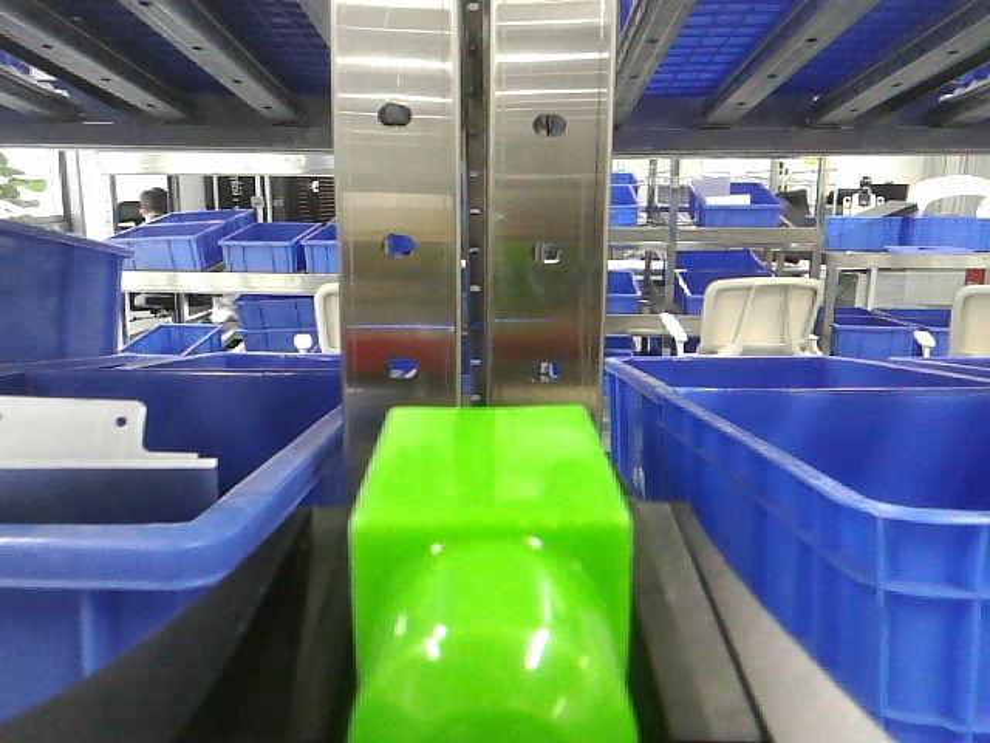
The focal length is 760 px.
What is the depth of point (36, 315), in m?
0.86
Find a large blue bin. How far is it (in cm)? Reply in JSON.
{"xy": [87, 588], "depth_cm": 22.9}
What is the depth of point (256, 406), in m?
0.70
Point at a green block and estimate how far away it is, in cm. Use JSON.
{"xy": [492, 530], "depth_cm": 8.9}
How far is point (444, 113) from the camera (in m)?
0.28
